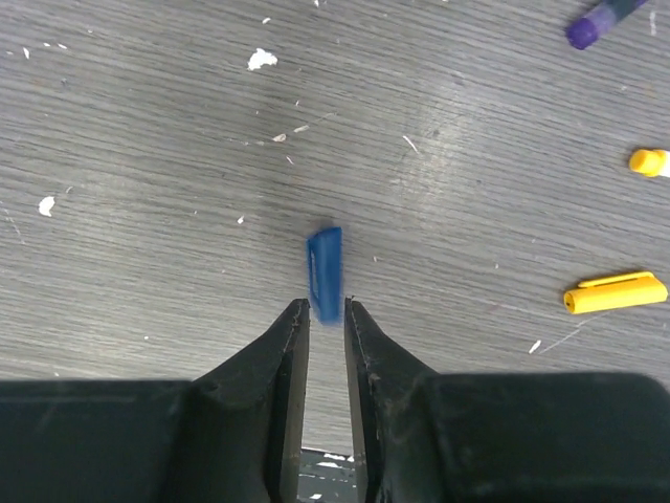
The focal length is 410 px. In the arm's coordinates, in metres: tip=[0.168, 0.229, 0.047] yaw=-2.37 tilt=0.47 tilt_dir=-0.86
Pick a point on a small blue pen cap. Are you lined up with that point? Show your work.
Small blue pen cap: pixel (325, 245)
Going straight down, the gripper lands at: (322, 270)
Gap right in the picture: about 0.001 m
Gap up in the picture: about 0.012 m
Picture right, in the arm's axes = (cos(yaw), sin(yaw)) = (cos(-2.37), sin(-2.37)) = (-0.717, -0.697)
Picture up, in the arm's axes = (-sin(yaw), cos(yaw)) = (0.697, -0.717)
Move = gap right * picture right + gap up * picture up = 0.001 * (-0.717, -0.697) + 0.012 * (0.697, -0.717) = (0.008, -0.009) m
New position = tip + move = (0.168, 0.229) + (0.008, -0.009) = (0.176, 0.220) m
Distance to move = sqrt(0.008^2 + (-0.009)^2) = 0.012 m
Lined up (within 0.02 m)? 0.012 < 0.02, so yes
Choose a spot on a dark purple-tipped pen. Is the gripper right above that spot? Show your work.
Dark purple-tipped pen: pixel (603, 18)
Going straight down, the gripper lands at: (322, 270)
Gap right in the picture: about 0.098 m
Gap up in the picture: about 0.095 m
Picture right, in the arm's axes = (cos(yaw), sin(yaw)) = (cos(-2.37), sin(-2.37)) = (-0.717, -0.697)
Picture up, in the arm's axes = (-sin(yaw), cos(yaw)) = (0.697, -0.717)
Move = gap right * picture right + gap up * picture up = 0.098 * (-0.717, -0.697) + 0.095 * (0.697, -0.717) = (-0.004, -0.136) m
New position = tip + move = (0.168, 0.229) + (-0.004, -0.136) = (0.164, 0.093) m
Distance to move = sqrt((-0.004)^2 + (-0.136)^2) = 0.136 m
Lined up (within 0.02 m)? 0.136 >= 0.02, so no
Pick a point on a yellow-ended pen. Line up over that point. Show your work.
Yellow-ended pen: pixel (635, 288)
Going straight down, the gripper lands at: (322, 270)
Gap right in the picture: about 0.142 m
Gap up in the picture: about -0.013 m
Picture right, in the arm's axes = (cos(yaw), sin(yaw)) = (cos(-2.37), sin(-2.37)) = (-0.717, -0.697)
Picture up, in the arm's axes = (-sin(yaw), cos(yaw)) = (0.697, -0.717)
Move = gap right * picture right + gap up * picture up = 0.142 * (-0.717, -0.697) + (-0.013) * (0.697, -0.717) = (-0.111, -0.090) m
New position = tip + move = (0.168, 0.229) + (-0.111, -0.090) = (0.057, 0.139) m
Distance to move = sqrt((-0.111)^2 + (-0.090)^2) = 0.143 m
Lined up to begin with (within 0.02 m)? 0.143 >= 0.02, so no
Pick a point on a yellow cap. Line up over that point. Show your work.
Yellow cap: pixel (647, 162)
Going straight down, the gripper lands at: (322, 270)
Gap right in the picture: about 0.129 m
Gap up in the picture: about 0.045 m
Picture right, in the arm's axes = (cos(yaw), sin(yaw)) = (cos(-2.37), sin(-2.37)) = (-0.717, -0.697)
Picture up, in the arm's axes = (-sin(yaw), cos(yaw)) = (0.697, -0.717)
Move = gap right * picture right + gap up * picture up = 0.129 * (-0.717, -0.697) + 0.045 * (0.697, -0.717) = (-0.061, -0.122) m
New position = tip + move = (0.168, 0.229) + (-0.061, -0.122) = (0.107, 0.107) m
Distance to move = sqrt((-0.061)^2 + (-0.122)^2) = 0.136 m
Lined up to begin with (within 0.02 m)? 0.136 >= 0.02, so no
